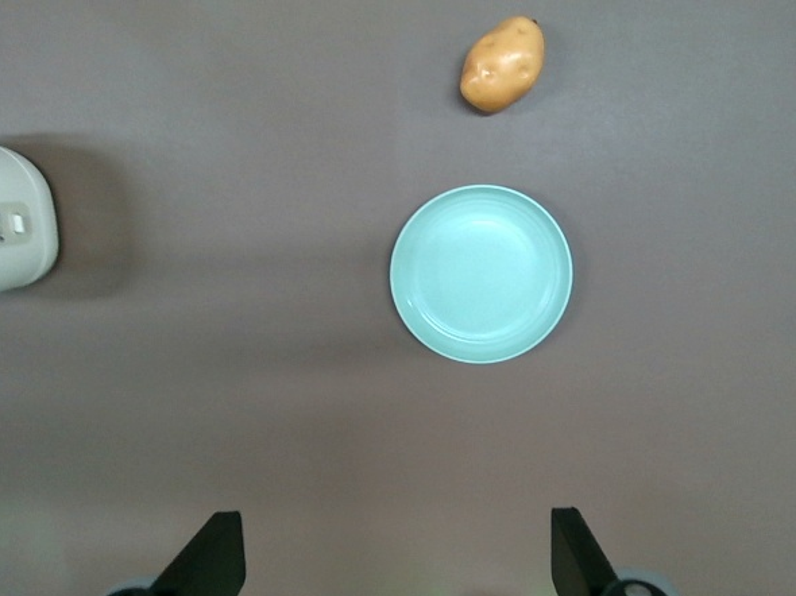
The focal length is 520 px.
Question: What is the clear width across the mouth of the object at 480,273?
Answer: 18 cm

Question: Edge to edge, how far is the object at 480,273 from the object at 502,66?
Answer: 7 cm

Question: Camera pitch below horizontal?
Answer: 75 degrees

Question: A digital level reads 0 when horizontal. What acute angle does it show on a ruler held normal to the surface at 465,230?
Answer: 89 degrees

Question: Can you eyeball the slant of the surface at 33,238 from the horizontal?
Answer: 89 degrees

